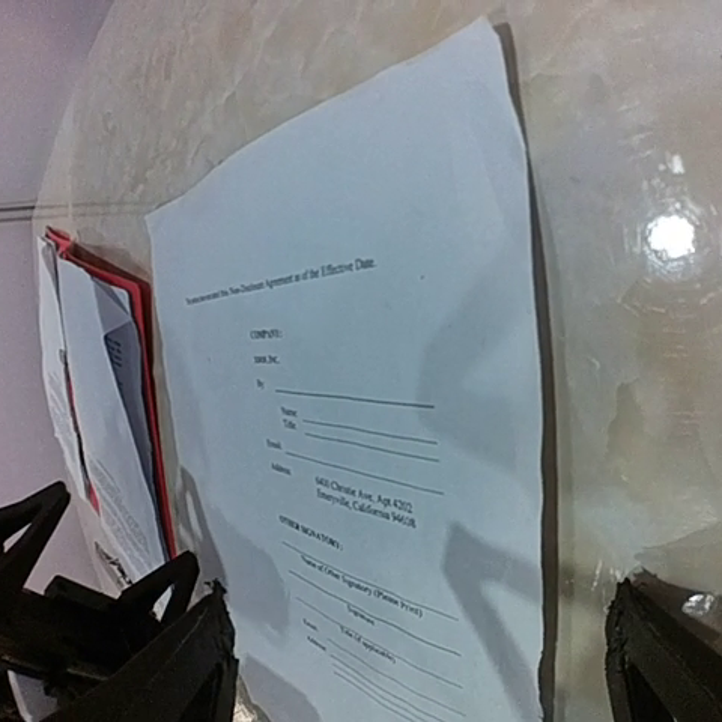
In the wrist camera image, pointing straight at the sheet at (x=343, y=274) requires the gripper to move up.
The lateral shift required before the jaws line up with the sheet at (x=343, y=274) is 0.020 meters to the left.
The approach-axis offset between the TCP and the sheet at (x=343, y=274) is 0.071 meters.
